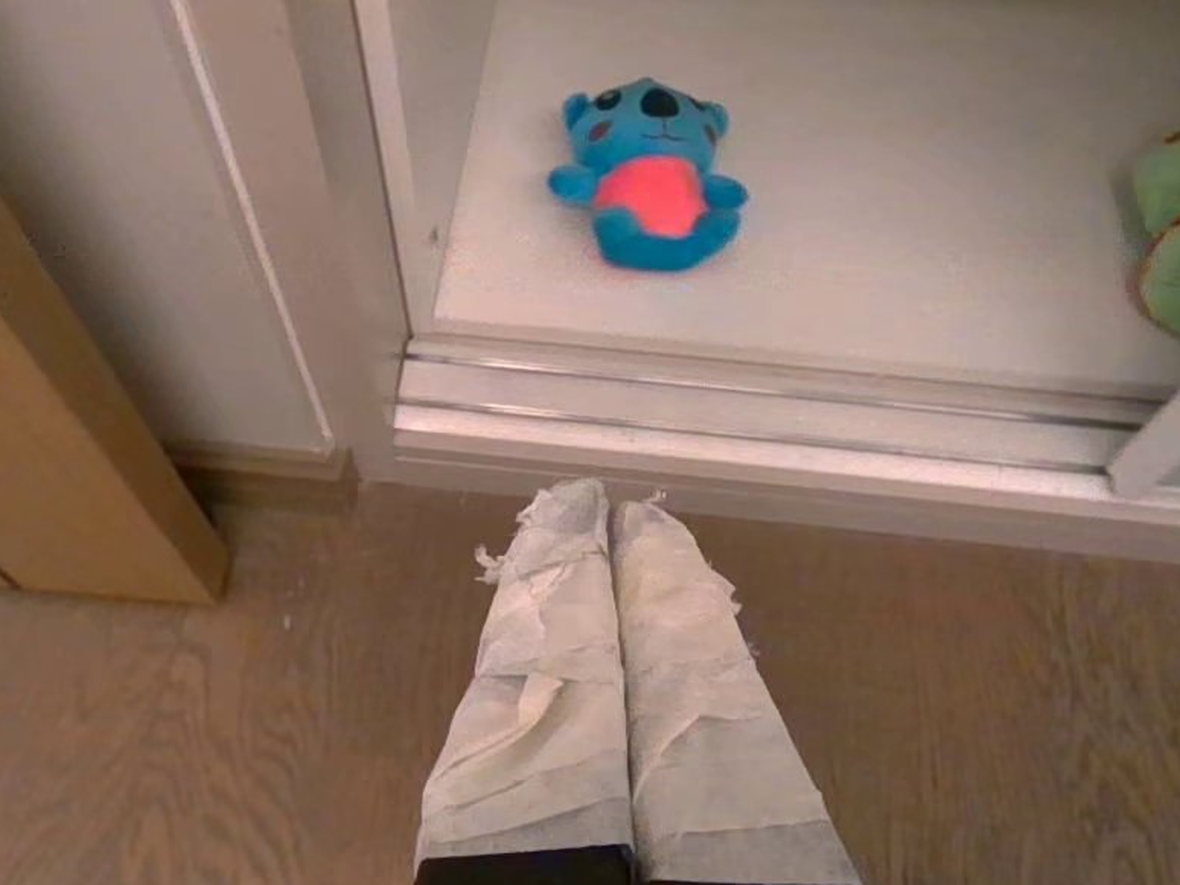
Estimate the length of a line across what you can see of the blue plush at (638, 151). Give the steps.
True size ≈ 15.3 cm
Edge pixels: (623, 85), (666, 269)
Apparent size = √((666 - 623)² + (269 - 85)²) = 189 px
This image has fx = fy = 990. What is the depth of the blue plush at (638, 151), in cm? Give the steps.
Distance = focal length × true size / apparent size = 990 × 15.3 / 189 = 80.1 cm
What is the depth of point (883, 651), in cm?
76.1
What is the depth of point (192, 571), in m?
0.712
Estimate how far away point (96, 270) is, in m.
0.584
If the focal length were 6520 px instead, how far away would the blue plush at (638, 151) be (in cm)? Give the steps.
Distance = focal length × true size / apparent size = 6520 × 15.3 / 189 = 527.8 cm
